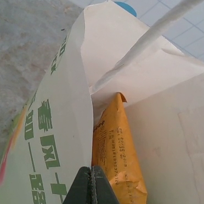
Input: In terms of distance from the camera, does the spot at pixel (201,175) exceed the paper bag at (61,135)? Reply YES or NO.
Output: YES
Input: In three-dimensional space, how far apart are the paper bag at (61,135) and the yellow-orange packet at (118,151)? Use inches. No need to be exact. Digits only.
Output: 4
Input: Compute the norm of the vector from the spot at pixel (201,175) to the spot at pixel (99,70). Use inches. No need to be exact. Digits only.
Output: 5
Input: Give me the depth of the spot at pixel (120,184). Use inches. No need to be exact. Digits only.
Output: 8
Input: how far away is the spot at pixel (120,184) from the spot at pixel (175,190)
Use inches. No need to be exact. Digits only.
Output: 2
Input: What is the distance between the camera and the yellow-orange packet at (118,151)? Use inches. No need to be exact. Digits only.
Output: 8
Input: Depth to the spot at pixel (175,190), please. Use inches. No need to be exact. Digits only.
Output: 8
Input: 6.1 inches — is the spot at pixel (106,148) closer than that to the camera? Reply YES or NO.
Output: NO
